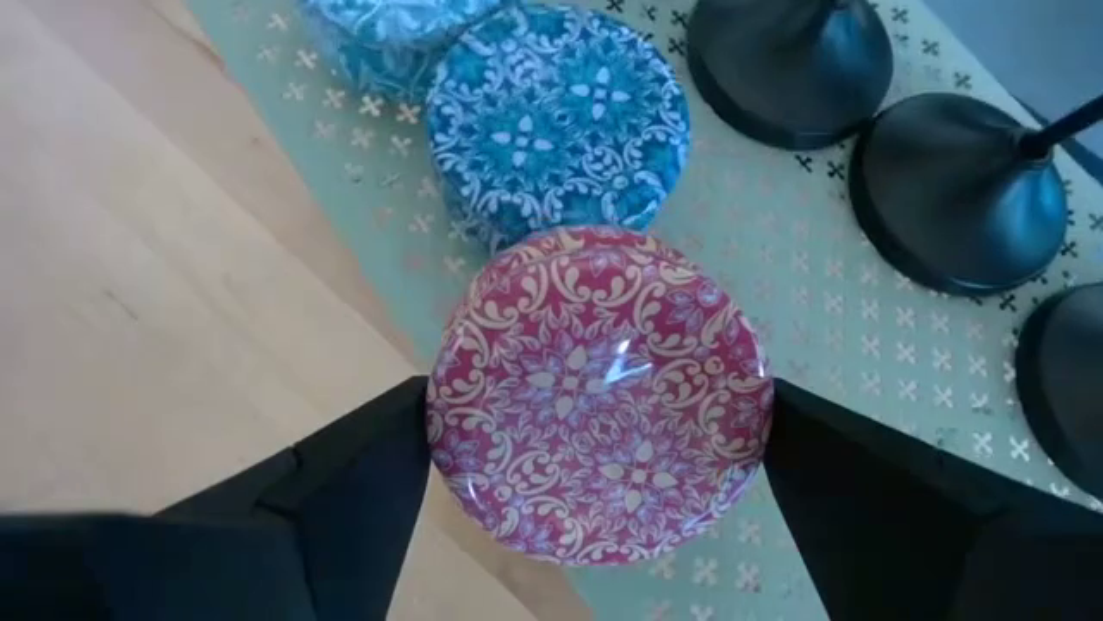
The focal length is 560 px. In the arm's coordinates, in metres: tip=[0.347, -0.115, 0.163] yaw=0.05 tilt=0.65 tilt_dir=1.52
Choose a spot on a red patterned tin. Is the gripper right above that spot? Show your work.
Red patterned tin: pixel (598, 395)
Spot straight below the gripper: (603, 401)
Offset right in the image ≈ -0.003 m
Offset up in the image ≈ 0.000 m
Image right, in the arm's axes = (cos(yaw), sin(yaw)) = (cos(0.05), sin(0.05)) = (0.999, 0.050)
Image up, in the arm's axes = (-sin(yaw), cos(yaw)) = (-0.050, 0.999)
Move = offset right * image right + offset up * image up = -0.003 * (0.999, 0.050) + 0.000 * (-0.050, 0.999) = (-0.003, 0.000) m
New position = tip + move = (0.347, -0.115) + (-0.003, 0.000) = (0.344, -0.115) m
Distance to move = sqrt((-0.003)^2 + 0.000^2) = 0.003 m
Lined up (within 0.02 m)? 0.003 < 0.02, so yes
